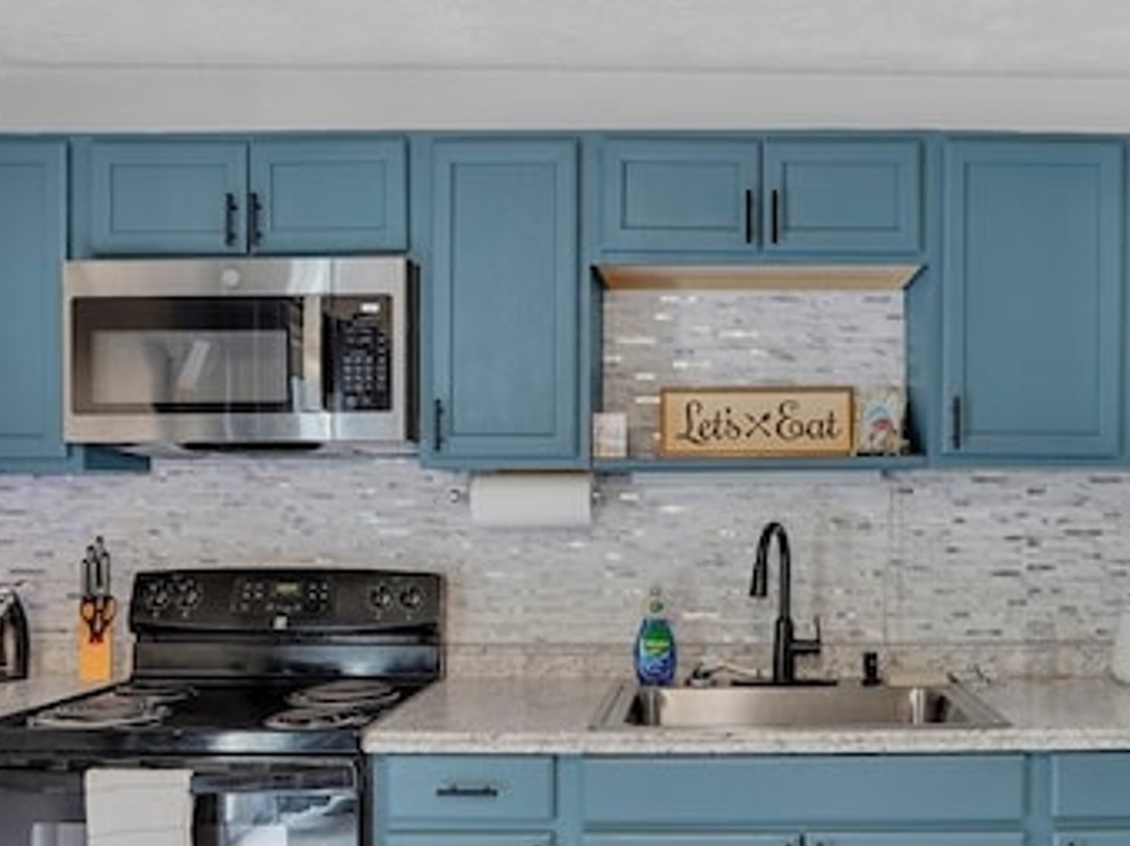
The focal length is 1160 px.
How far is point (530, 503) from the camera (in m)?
2.871
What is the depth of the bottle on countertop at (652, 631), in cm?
289.8
